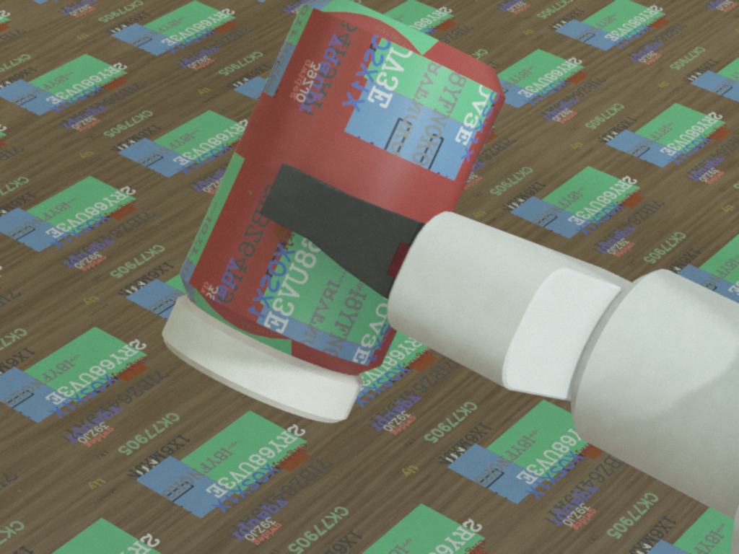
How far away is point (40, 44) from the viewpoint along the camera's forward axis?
7.273 feet

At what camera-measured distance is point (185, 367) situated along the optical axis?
174.2cm

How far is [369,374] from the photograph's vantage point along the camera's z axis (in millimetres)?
1750

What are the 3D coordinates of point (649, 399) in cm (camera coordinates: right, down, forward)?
(7.0, 3.1, 49.2)

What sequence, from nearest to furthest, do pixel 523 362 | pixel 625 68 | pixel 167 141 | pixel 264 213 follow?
1. pixel 523 362
2. pixel 264 213
3. pixel 167 141
4. pixel 625 68

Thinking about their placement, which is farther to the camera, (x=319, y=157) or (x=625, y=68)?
(x=625, y=68)

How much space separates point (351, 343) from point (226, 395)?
1177 millimetres

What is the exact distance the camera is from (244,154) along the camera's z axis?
551 millimetres

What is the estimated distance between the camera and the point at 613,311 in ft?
1.644

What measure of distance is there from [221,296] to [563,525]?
1093mm

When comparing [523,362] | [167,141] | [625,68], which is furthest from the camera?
[625,68]

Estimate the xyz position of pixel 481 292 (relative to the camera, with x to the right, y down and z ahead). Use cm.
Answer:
(2.7, 0.4, 46.8)

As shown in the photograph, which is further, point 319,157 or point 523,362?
point 319,157

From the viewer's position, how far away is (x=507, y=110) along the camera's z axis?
215.7 centimetres

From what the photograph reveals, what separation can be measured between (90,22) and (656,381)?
184.6cm

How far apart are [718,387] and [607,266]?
56.59 inches

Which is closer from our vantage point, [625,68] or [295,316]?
[295,316]

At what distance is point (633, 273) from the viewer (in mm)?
1906

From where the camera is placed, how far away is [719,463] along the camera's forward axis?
0.485m

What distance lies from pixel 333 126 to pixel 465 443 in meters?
1.162

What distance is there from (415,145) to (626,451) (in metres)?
0.102

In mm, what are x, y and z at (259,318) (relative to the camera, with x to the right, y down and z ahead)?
(-30, 11, 538)

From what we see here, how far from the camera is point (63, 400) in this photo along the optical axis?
5.555 feet
